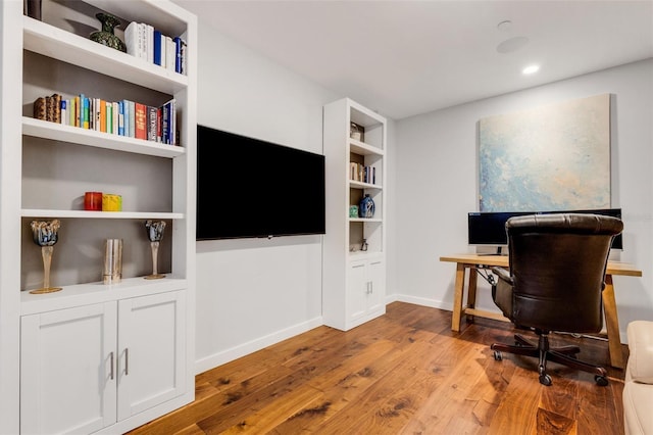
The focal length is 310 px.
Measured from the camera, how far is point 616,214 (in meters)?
2.74

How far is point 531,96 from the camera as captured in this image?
331 cm

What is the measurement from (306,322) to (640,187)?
129 inches

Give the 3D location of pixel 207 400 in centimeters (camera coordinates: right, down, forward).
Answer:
(-71, 110, 185)

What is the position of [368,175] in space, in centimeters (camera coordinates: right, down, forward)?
(49, -49, 357)

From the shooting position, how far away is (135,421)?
160cm

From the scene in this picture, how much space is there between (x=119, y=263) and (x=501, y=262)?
2.88 metres

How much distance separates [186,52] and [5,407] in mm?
1910

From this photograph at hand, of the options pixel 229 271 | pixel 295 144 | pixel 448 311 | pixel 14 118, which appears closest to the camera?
pixel 14 118

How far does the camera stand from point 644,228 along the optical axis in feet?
8.92

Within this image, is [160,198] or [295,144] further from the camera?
[295,144]

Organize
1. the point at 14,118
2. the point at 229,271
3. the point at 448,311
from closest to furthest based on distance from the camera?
the point at 14,118 → the point at 229,271 → the point at 448,311

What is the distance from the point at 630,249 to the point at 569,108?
1431 millimetres

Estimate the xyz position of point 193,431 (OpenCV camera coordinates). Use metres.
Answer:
(-0.68, 1.10, 1.58)

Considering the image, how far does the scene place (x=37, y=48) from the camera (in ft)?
4.91

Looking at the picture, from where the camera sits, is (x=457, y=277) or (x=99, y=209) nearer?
(x=99, y=209)

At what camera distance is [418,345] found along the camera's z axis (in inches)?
106

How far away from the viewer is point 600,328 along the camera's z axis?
2.00 m

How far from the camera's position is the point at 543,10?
6.89 ft

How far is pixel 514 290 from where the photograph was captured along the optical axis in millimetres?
2162

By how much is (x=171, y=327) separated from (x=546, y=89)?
4017 mm

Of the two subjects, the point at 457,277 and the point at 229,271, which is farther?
the point at 457,277

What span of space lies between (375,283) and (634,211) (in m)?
2.45
